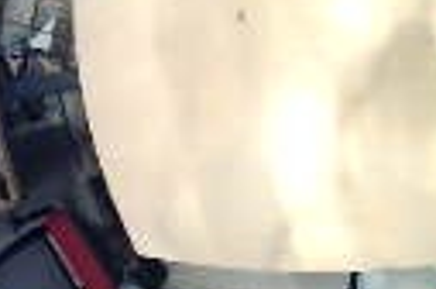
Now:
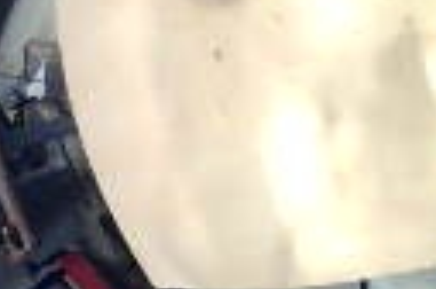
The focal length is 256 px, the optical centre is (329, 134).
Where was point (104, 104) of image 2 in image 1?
[112, 59]
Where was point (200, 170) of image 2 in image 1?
[204, 137]
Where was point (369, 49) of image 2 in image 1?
[398, 35]
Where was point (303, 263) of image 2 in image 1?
[299, 247]
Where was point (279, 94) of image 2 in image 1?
[299, 68]
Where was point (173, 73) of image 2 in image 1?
[190, 33]
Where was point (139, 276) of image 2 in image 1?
[121, 242]
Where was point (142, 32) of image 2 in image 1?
out of view
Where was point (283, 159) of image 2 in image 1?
[293, 136]
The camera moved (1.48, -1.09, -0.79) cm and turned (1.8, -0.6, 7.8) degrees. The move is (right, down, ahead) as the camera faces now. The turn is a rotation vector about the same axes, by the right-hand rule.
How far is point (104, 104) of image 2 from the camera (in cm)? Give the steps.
Match in image 1: (112, 59)
Lens distortion: too large to triangulate
Depth ≈ 27.5 cm
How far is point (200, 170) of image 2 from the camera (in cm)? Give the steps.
Match in image 1: (204, 137)
Lens distortion: too large to triangulate
Depth ≈ 27.1 cm
